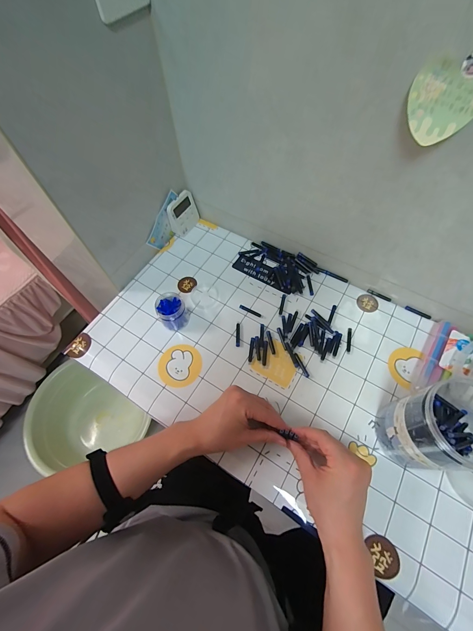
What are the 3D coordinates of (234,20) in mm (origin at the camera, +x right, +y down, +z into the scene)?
(-2, -366, 343)

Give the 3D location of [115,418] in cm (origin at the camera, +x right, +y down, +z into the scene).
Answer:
(-51.9, 44.1, 118.4)

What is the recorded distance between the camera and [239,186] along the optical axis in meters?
0.551

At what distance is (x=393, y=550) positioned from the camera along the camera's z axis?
1.227 feet

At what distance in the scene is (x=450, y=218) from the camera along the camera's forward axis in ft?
1.242

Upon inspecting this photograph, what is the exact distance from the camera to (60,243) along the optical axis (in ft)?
3.062

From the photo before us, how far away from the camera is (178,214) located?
61.3 cm

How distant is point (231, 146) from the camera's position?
1.597 feet

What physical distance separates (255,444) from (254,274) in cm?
33.4

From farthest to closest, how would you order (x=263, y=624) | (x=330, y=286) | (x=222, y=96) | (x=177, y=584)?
(x=330, y=286) > (x=222, y=96) > (x=263, y=624) > (x=177, y=584)

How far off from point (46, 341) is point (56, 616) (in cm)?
100.7

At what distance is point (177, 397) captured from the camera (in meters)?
0.471

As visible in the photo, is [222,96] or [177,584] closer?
[177,584]

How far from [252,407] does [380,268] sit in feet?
1.187

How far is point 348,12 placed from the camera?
0.281 metres

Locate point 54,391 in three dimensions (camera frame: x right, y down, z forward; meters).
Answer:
(-0.691, 0.288, 1.048)

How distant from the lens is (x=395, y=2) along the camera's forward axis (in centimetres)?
26.1

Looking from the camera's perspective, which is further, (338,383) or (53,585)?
(338,383)

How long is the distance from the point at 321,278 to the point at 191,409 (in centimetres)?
36.6

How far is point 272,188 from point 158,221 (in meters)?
0.246

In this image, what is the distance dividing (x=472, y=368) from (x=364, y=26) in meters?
0.488

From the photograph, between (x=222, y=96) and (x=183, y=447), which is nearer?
(x=183, y=447)

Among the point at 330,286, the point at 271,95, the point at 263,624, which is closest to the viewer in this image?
the point at 263,624
